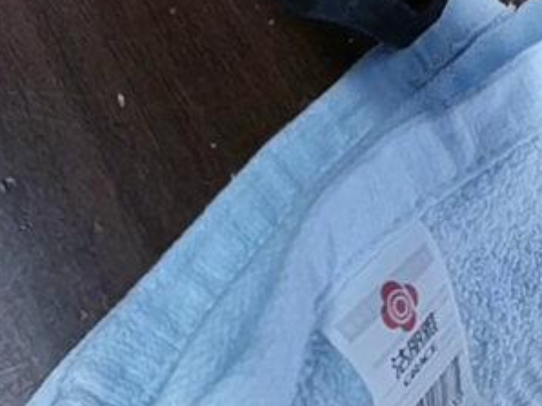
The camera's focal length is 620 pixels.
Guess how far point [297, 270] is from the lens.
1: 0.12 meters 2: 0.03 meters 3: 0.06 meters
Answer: 1
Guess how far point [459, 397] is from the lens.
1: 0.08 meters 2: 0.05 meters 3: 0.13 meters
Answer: 3
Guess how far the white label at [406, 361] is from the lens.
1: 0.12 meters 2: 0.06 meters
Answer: 1
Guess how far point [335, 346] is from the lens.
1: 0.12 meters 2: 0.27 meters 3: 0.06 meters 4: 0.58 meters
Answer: 1
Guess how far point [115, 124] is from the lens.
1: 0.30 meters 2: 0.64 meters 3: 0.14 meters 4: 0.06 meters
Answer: 3
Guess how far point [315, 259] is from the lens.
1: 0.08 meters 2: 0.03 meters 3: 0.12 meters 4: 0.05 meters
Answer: 3
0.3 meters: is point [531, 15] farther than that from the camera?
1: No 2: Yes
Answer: 1
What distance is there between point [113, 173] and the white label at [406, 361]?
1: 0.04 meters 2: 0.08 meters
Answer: 2
